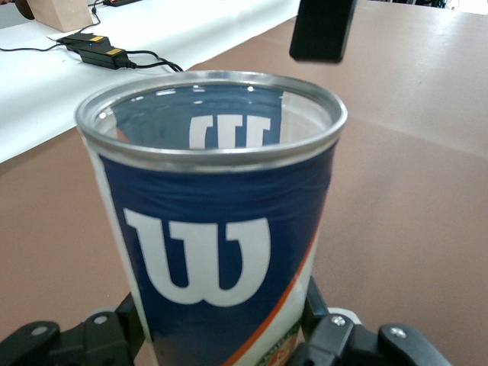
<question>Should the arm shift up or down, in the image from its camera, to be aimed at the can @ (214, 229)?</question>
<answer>Up.</answer>
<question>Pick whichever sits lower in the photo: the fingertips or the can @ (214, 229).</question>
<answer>The fingertips.</answer>
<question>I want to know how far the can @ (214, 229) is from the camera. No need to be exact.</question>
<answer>0.08 m.</answer>
